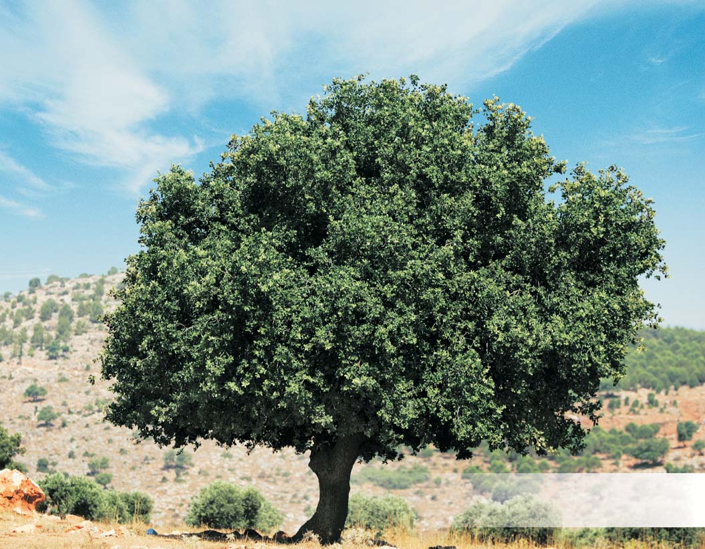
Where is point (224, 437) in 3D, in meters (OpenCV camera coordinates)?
(-4.68, 5.98, 23.66)

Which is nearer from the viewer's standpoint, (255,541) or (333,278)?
(333,278)

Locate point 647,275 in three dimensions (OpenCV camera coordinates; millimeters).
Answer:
(10123, 46, 22094)

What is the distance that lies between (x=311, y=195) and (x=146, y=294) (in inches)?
247

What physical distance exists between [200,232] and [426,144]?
8605 mm

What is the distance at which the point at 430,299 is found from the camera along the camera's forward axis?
1950cm

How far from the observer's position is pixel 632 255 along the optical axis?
21.5 meters

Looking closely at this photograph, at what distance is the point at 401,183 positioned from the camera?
2192cm

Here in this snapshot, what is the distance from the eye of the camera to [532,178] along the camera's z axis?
22.5 m

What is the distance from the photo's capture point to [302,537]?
24.0m

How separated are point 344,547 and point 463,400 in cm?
625

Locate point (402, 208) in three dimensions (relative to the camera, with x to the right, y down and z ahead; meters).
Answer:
(1.60, -2.09, 20.59)

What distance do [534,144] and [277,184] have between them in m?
9.26

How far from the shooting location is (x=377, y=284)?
19172mm

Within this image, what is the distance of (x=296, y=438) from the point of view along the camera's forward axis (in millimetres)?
23875

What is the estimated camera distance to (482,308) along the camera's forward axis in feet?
66.7

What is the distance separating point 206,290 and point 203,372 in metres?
2.49

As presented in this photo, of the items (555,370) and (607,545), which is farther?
(607,545)

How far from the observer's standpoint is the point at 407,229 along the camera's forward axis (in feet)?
65.8

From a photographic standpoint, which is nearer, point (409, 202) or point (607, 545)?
point (409, 202)

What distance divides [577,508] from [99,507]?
57085 millimetres
